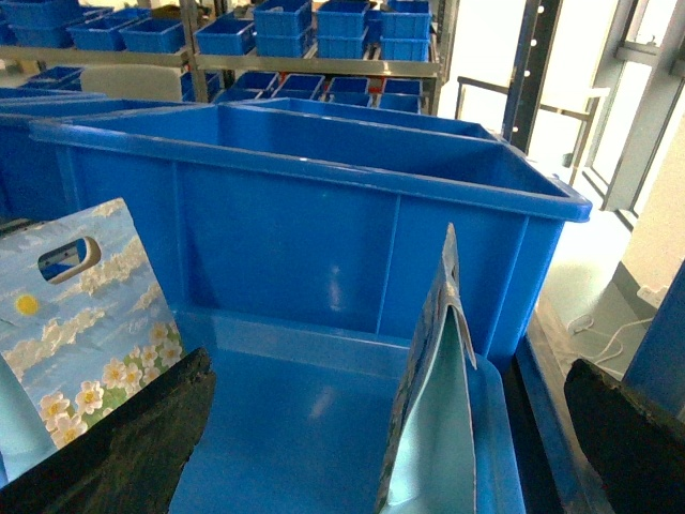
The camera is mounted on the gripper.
[request] Along the direction of approach, how far does the edge-on bag seen at column 439, row 407 lie ahead of the tips, in cm? Leave out the unit.
[reply] 7.1
[request] Find how much the edge-on bag seen at column 439, row 407 is above or below the end effector axis, per the wrist camera. Report lengths in cm. Leave out the unit. Count up as positive.
[reply] -9.2
[request] how much do we shift the wrist sideways to center the fingers on the edge-on bag seen at column 439, row 407
Report lengths in cm. Leave out the unit. Count right as positive.
[reply] 3.1
